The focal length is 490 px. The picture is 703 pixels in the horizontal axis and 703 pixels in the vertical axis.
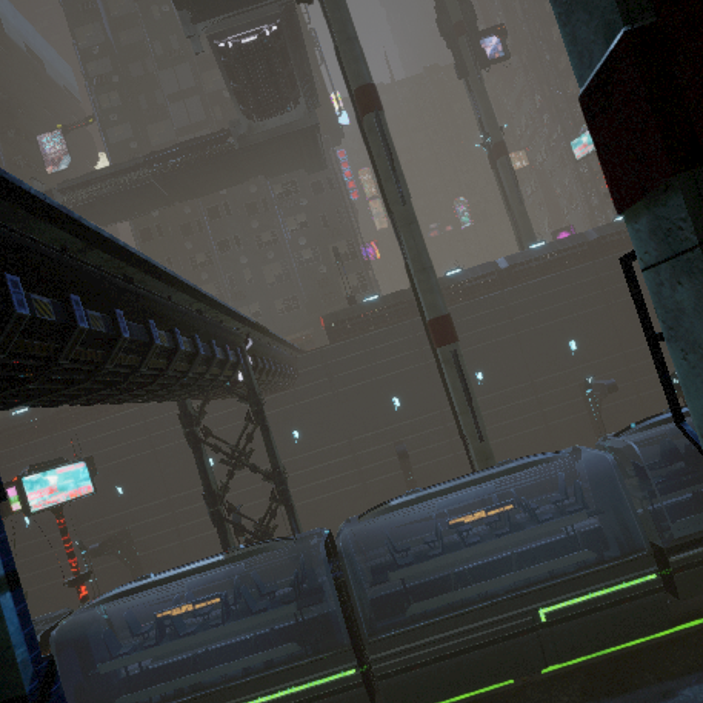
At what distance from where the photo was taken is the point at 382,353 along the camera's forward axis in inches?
1219

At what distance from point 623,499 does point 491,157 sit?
29038mm

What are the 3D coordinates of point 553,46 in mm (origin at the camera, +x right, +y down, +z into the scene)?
(22636, -33845, 56348)

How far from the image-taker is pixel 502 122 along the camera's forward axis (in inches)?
3051

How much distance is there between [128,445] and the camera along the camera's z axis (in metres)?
31.2

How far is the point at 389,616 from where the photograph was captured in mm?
15098

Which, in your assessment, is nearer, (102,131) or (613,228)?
(613,228)

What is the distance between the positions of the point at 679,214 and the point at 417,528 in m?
26.9

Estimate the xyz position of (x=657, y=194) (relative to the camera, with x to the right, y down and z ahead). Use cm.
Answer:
(234, -119, 376)

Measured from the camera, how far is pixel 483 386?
30686 mm

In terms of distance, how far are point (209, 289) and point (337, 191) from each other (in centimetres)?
1402

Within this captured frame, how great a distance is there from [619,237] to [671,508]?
2155 centimetres

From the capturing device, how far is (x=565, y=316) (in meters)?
30.8

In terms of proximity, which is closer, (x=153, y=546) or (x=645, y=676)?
(x=645, y=676)

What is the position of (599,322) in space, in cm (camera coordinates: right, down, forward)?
(1566, -177, 3069)

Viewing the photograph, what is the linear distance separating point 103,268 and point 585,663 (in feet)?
52.1

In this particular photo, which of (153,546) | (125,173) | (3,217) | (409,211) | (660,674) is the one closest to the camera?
(3,217)

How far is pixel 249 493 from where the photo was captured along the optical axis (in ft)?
100

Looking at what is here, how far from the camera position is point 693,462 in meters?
13.2

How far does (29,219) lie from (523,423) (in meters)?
28.4

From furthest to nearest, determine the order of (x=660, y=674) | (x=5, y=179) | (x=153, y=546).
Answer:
(x=153, y=546) > (x=660, y=674) > (x=5, y=179)

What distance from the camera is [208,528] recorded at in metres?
30.5

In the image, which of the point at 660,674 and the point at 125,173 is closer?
the point at 660,674
